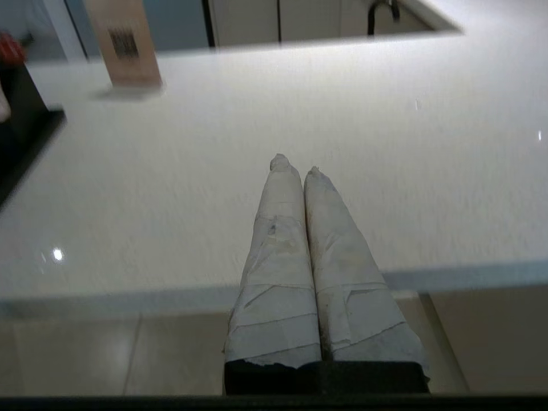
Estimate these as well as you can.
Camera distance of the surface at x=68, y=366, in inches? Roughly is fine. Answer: The camera is 46 in from the surface at x=68, y=366.
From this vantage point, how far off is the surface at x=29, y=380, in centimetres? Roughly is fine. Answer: 115 cm, roughly.
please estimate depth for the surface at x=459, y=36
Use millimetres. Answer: I'd estimate 763 mm.
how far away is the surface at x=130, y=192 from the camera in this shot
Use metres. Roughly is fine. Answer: Depth: 0.44 m.
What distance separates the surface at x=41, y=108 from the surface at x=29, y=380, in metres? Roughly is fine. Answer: About 1.01 m, straight-line.
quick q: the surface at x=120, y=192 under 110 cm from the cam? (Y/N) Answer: Y
